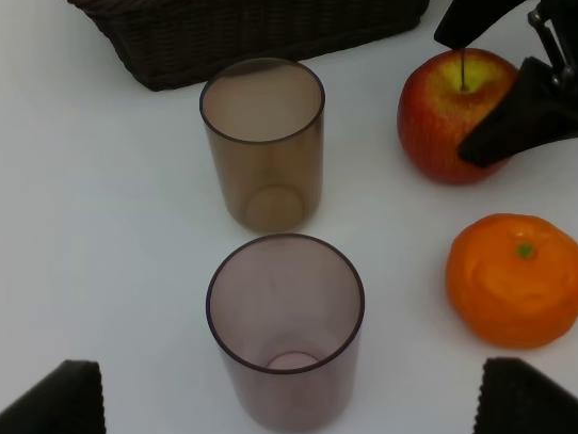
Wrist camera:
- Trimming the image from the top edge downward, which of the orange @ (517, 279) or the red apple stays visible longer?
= the orange
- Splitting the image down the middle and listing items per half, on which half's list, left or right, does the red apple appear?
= right
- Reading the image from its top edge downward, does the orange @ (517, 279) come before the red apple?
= no
